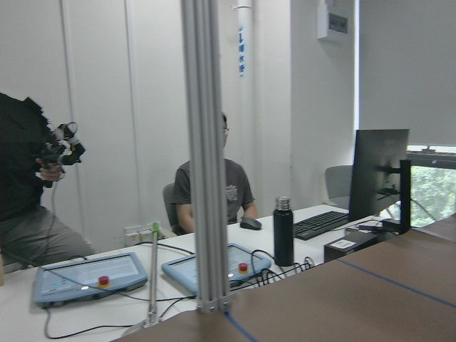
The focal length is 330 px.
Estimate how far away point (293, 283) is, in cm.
75.0
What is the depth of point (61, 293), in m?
0.795
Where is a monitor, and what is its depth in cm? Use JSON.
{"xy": [380, 149], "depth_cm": 113.2}
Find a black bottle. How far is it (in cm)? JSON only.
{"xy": [283, 234], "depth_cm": 108.3}
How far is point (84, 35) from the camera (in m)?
2.252
